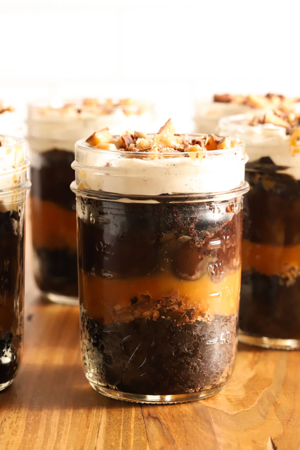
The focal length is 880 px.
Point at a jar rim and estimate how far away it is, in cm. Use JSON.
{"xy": [163, 196], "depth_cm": 35.1}
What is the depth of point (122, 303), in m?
0.363
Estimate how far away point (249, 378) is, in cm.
39.7
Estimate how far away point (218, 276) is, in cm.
36.7
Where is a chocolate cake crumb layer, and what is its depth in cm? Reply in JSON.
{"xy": [157, 236], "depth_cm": 35.4}
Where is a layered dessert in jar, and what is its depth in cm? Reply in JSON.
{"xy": [159, 262], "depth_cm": 35.6}
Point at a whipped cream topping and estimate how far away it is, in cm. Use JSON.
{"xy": [160, 165], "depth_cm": 34.8}
